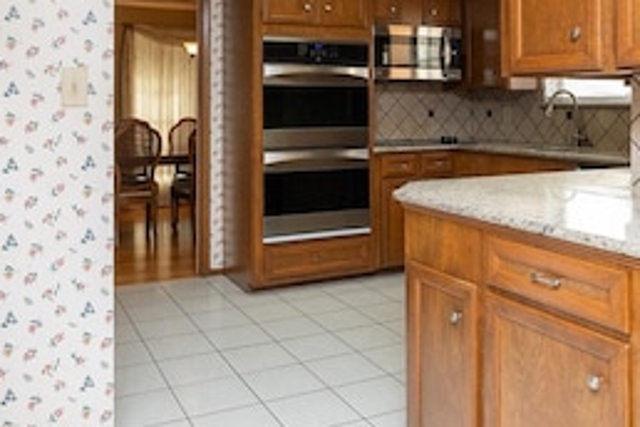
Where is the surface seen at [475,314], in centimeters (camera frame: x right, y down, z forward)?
(45, 27, 201)

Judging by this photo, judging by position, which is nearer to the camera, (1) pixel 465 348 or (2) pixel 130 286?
(1) pixel 465 348

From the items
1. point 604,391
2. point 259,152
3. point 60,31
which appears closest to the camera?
point 604,391

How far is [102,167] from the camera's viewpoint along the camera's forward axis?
7.16 ft

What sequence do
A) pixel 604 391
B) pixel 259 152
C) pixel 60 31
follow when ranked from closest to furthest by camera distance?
pixel 604 391, pixel 60 31, pixel 259 152

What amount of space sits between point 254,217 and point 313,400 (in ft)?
5.09

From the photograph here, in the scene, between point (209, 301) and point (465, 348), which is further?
point (209, 301)

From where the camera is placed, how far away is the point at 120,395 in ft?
9.49

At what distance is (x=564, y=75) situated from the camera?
204cm

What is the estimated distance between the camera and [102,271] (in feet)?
7.37

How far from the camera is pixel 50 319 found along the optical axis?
220cm

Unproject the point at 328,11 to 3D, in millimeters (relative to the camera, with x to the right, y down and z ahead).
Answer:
(57, -1331, 4112)

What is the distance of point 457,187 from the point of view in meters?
2.32

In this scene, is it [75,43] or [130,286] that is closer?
[75,43]

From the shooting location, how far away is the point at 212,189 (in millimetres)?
4644

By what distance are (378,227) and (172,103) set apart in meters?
4.61

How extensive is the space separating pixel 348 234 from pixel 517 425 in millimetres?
2618

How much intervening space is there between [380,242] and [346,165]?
2.00ft

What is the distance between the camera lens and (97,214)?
86.7 inches

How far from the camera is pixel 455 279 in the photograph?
2082 mm

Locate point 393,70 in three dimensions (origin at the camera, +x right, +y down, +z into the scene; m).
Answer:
(0.53, -1.05, 4.64)

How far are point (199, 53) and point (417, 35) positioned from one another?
1.60 meters

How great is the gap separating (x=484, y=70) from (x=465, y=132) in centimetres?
64
